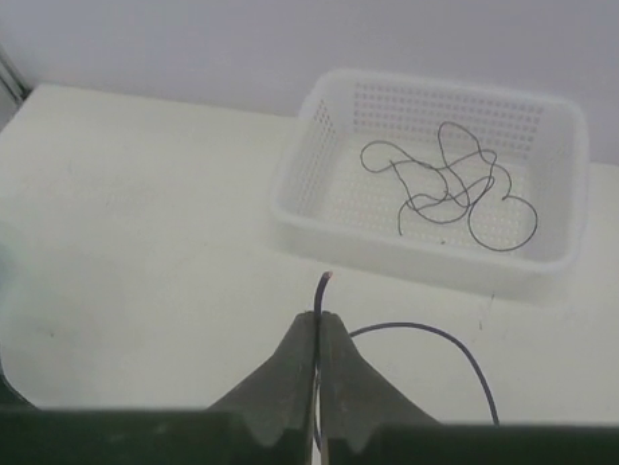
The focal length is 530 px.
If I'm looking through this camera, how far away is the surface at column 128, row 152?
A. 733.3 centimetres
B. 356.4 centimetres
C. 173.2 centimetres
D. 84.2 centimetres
D.
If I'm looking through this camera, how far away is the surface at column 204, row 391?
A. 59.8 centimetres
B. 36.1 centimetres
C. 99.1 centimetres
A.
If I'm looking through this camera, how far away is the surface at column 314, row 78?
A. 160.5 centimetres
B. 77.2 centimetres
B.
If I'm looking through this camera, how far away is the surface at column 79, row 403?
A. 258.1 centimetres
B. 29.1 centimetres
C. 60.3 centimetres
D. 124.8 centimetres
C.
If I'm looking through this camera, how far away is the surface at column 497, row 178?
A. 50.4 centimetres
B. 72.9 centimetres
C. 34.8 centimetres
B.
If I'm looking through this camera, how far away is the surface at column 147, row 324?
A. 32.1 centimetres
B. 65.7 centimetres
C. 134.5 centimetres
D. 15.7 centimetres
B.
